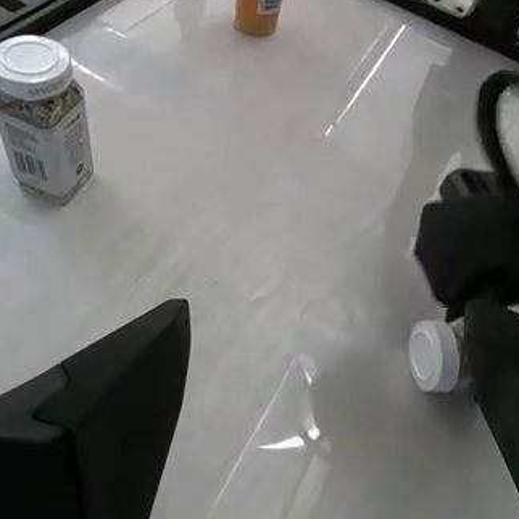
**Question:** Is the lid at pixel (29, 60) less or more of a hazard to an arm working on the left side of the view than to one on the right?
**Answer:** more

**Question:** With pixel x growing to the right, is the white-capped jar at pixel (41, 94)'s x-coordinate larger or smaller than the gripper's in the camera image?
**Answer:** smaller

